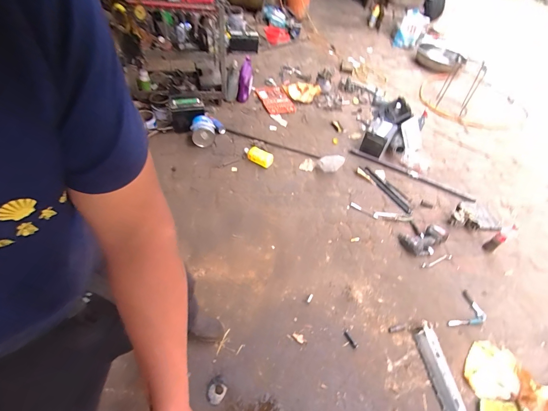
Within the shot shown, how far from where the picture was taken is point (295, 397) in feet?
3.590

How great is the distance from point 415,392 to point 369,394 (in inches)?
7.03

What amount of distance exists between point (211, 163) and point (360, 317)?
1348 mm

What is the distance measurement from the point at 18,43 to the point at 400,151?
222.0 cm

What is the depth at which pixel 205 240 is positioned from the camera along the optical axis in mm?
1555

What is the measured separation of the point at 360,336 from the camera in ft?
4.152

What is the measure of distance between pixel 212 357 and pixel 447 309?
110.2cm

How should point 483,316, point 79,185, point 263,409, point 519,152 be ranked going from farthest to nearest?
1. point 519,152
2. point 483,316
3. point 263,409
4. point 79,185

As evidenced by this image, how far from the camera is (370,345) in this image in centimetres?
123.6

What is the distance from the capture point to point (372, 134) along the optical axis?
6.642ft

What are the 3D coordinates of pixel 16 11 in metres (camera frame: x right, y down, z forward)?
(-0.155, -0.117, 0.172)

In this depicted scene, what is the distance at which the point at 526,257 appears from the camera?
156.1 centimetres

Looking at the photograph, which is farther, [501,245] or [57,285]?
[501,245]

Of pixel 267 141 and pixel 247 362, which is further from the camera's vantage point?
pixel 267 141

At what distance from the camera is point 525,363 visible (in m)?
1.220

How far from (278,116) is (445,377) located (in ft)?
6.741

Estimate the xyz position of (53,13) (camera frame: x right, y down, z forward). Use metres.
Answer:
(-0.145, -0.126, 0.188)

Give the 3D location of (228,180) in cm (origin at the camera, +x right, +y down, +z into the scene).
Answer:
(-30.1, -16.4, 189.7)

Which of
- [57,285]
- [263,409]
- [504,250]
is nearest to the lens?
[57,285]

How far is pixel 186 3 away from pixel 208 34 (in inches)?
8.83

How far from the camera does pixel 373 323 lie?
1302mm

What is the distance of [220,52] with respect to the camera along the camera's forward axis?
216.4 centimetres

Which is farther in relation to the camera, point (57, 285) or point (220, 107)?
point (220, 107)
